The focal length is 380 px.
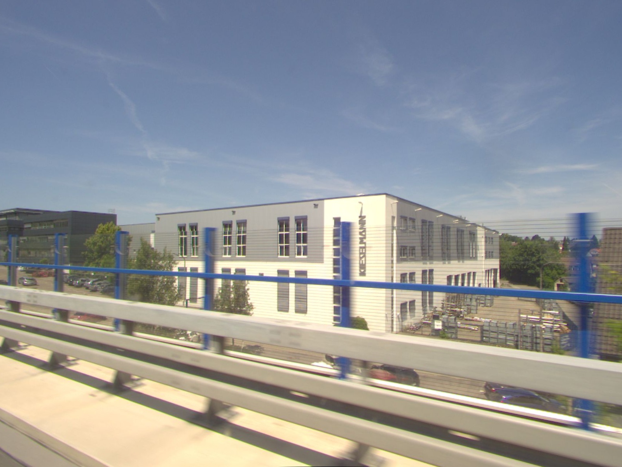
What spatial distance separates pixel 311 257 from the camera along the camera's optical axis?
49.9 metres

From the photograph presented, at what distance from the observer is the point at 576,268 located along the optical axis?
9.04ft

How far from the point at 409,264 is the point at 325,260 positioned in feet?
36.6

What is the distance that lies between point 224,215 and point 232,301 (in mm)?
27558

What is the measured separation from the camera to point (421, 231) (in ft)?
177

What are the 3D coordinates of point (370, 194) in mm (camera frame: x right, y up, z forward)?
(7135, 4445, 45323)

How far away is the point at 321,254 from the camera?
49.0 m

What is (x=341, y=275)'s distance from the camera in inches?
145

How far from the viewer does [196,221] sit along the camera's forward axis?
209ft

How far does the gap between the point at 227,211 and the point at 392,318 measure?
97.5ft

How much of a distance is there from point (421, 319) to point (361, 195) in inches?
791

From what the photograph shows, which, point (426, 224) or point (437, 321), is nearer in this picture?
point (437, 321)

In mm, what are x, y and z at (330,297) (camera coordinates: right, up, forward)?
(2512, -7743, 47901)

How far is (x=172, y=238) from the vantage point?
67398 millimetres

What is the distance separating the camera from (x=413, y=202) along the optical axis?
51841 mm

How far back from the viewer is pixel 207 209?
6221 centimetres

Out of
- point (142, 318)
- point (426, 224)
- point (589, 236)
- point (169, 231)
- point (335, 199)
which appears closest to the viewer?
point (589, 236)

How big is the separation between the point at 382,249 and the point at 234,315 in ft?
60.2

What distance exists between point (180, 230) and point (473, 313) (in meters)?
50.9

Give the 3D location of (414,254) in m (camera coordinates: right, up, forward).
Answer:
(14.10, -2.70, 51.57)

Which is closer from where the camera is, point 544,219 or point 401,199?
point 544,219

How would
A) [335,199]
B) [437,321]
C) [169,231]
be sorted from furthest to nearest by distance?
1. [169,231]
2. [335,199]
3. [437,321]

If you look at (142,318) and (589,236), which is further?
(142,318)
